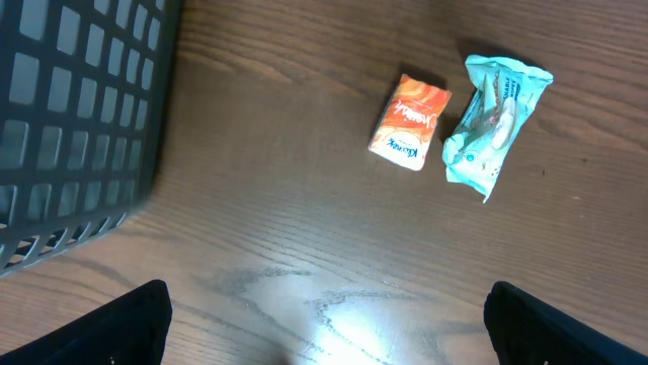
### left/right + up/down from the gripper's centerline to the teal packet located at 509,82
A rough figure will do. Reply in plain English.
Relative to where the gripper currently aims, the teal packet located at 509,82 lies 15 cm right and 3 cm up.

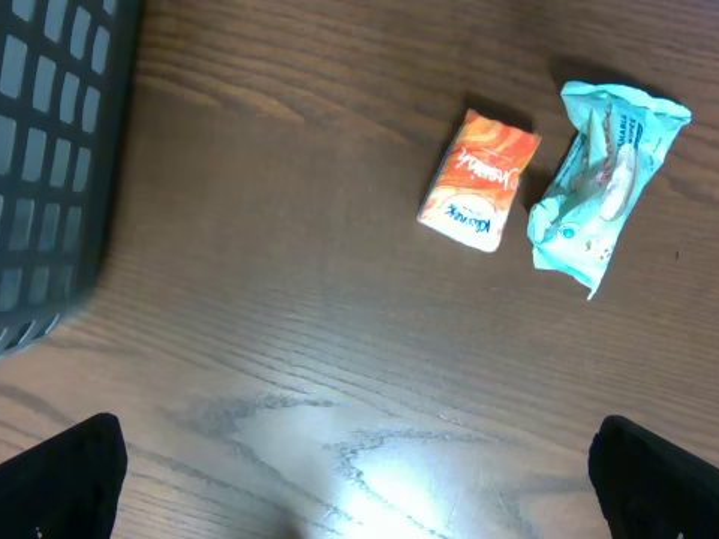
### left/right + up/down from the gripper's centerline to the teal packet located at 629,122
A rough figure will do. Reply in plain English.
Relative to where the gripper currently aims, the teal packet located at 629,122 lies 15 cm right and 3 cm up.

